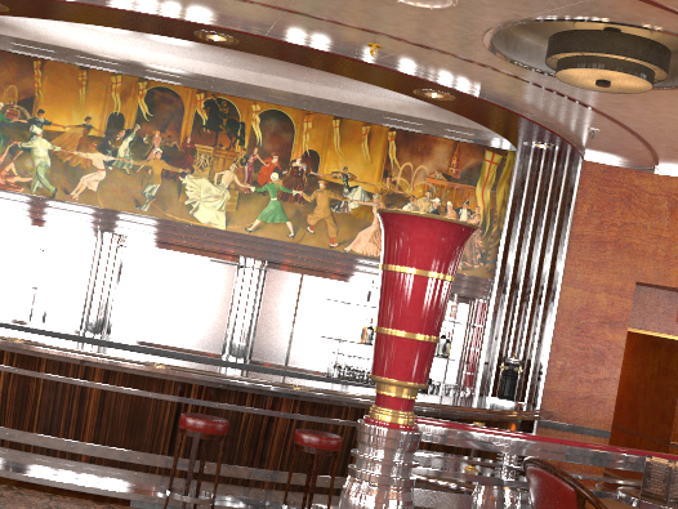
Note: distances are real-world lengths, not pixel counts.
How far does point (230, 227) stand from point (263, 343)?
122 centimetres

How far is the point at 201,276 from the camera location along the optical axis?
37.6 feet

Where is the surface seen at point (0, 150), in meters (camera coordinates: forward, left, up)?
(11.03, 3.26, 1.01)

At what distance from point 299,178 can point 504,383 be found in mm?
2862

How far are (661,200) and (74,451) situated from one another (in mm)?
6413

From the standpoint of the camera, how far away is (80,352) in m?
8.06

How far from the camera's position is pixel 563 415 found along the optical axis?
11.4 meters

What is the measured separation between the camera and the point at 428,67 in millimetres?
8857

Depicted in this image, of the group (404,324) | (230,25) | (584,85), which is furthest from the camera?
(230,25)

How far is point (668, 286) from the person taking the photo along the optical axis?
11.4 metres

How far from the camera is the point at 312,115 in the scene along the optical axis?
11421 mm

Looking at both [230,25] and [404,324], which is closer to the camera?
[404,324]

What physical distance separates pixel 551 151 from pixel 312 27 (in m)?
3.82

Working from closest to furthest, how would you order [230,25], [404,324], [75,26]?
[404,324] < [230,25] < [75,26]

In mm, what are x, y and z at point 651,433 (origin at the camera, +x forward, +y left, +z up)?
(14707, -4027, -2309)

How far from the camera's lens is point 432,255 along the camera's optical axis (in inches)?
160

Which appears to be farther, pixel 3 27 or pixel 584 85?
pixel 3 27

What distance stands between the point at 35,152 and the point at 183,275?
1862 mm

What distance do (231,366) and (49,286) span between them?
1.98 meters

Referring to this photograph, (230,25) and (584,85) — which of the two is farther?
(230,25)

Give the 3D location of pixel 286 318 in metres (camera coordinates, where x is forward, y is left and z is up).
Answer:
(11.54, 0.53, -0.65)

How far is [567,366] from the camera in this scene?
37.3 ft

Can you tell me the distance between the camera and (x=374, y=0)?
7.26m
